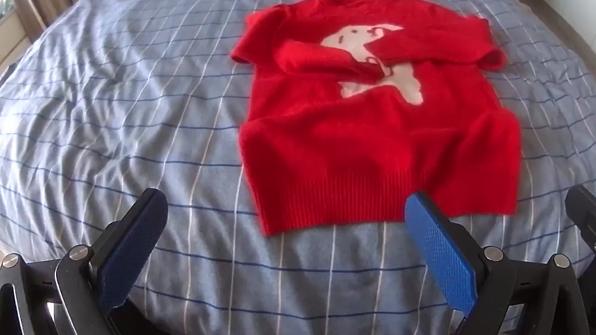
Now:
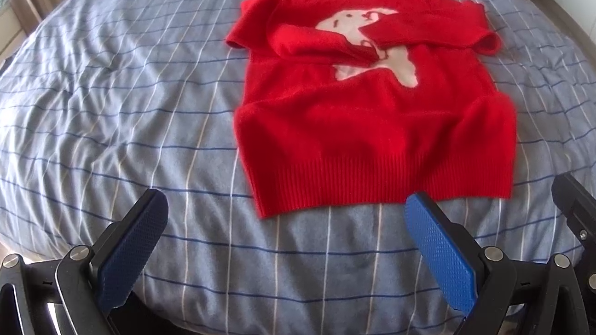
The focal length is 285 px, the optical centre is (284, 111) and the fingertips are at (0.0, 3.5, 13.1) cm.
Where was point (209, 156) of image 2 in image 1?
[214, 172]
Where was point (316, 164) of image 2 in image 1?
[322, 182]
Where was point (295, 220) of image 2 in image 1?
[299, 237]
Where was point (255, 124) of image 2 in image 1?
[260, 141]
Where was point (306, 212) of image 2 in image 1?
[310, 230]
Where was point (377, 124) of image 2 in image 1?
[383, 141]
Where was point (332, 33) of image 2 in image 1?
[337, 49]
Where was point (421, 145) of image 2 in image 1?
[426, 162]
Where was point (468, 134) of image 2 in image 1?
[473, 150]
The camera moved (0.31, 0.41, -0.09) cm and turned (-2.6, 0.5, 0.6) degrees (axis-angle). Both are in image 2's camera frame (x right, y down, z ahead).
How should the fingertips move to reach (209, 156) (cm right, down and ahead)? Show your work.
Same point in image 1: (214, 172)
Lens distortion: small
With the camera's turn undone = (214, 172) rotated by (2.6, -0.5, -0.6) degrees = (213, 159)
Parallax in x = 213 - 209 = 4 px, too small to triangulate
Depth ≈ 28.7 cm
Right of the camera ≈ -7.8 cm
Down from the camera ≈ 4.7 cm
From the fingertips = (right, down, depth) - fingertips = (-7.8, 4.7, 28.7) - (0.0, 3.5, 13.1) = (-7.8, 1.2, 15.6) cm
Would the fingertips close on that exact spot? no
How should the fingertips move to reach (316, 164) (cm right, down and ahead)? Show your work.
Same point in image 1: (322, 182)
Lens distortion: small
With the camera's turn undone = (322, 182) rotated by (2.6, -0.5, -0.6) degrees = (320, 168)
Parallax in x = 320 - 316 = 4 px, too small to triangulate
Depth ≈ 25.9 cm
Right of the camera = (x - centre x) * depth / focal length = (316 - 284) * 25.9 / 285 = 2.9 cm
Down from the camera = (y - centre y) * depth / focal length = (164 - 111) * 25.9 / 285 = 4.8 cm
From the fingertips = (right, down, depth) - fingertips = (2.9, 4.8, 25.9) - (0.0, 3.5, 13.1) = (2.9, 1.3, 12.8) cm
Would the fingertips close on that exact spot? no
